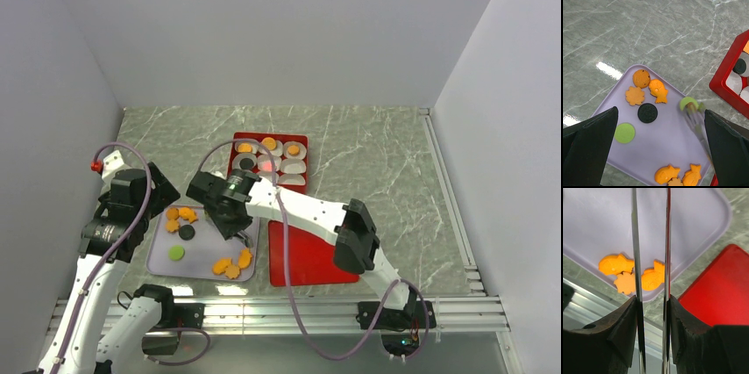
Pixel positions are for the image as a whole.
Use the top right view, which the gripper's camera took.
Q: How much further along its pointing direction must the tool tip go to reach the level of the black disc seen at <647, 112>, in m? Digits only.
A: 0.105
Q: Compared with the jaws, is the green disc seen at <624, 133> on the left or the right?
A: left
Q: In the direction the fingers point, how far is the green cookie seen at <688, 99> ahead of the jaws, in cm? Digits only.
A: 15.3
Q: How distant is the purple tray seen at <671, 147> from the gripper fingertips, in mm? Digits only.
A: 247
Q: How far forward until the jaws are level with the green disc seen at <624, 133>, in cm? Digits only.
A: 6.2
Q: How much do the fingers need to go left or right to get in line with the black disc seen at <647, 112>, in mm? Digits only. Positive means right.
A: -39
